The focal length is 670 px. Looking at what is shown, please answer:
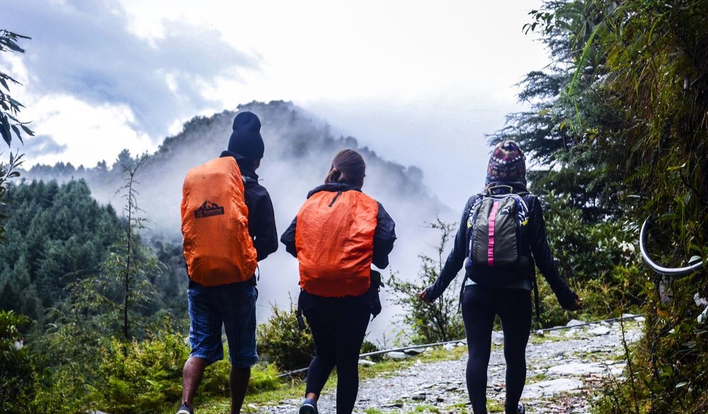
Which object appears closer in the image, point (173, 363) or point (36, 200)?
point (173, 363)

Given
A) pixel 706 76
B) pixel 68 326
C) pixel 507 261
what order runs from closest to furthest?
pixel 706 76, pixel 507 261, pixel 68 326

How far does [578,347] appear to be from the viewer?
398 inches

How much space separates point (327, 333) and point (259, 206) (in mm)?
1105

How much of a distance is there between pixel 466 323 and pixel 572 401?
2104 mm

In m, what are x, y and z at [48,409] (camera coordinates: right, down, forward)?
(-2.97, 1.97, 6.52)

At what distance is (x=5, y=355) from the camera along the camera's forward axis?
6.79 m

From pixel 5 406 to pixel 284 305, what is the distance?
5327 millimetres

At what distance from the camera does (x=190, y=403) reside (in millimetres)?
4896

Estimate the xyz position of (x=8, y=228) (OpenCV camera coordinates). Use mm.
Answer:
(-27173, 1677, 53118)

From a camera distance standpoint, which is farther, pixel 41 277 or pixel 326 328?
pixel 41 277

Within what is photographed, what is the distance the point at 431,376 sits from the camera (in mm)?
9283

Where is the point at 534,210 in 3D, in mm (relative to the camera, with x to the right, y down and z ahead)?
(1320, 27, 4859)

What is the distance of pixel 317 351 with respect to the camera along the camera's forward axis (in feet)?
17.0

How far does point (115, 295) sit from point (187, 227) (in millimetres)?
35217

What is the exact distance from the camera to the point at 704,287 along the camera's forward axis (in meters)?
3.10

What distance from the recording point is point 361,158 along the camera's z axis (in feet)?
17.2

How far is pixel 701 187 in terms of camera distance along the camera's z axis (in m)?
3.24

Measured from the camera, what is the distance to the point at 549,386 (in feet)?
23.8

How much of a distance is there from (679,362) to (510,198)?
1905 mm

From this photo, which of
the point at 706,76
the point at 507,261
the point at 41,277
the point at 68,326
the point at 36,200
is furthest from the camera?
the point at 36,200

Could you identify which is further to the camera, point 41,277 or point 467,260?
point 41,277

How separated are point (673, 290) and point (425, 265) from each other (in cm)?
1048
